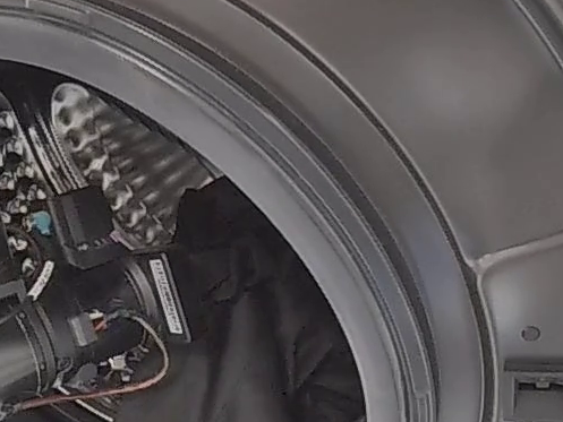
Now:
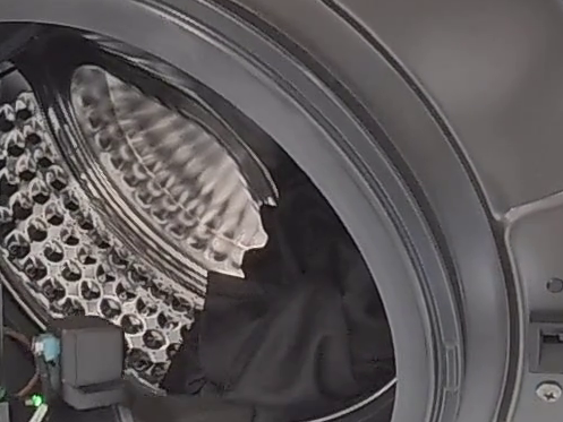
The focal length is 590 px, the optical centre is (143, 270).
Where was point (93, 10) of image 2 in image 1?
[48, 46]
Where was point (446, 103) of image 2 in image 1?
[416, 145]
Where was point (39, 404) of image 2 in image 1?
moved
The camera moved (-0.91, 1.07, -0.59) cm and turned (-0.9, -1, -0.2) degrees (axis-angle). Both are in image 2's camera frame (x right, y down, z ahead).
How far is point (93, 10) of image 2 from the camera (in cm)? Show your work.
In image 1: (48, 46)
Lens distortion: too large to triangulate
Depth ≈ 16.9 cm
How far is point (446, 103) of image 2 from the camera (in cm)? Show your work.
In image 1: (416, 145)
Lens distortion: too large to triangulate
Depth ≈ 13.8 cm
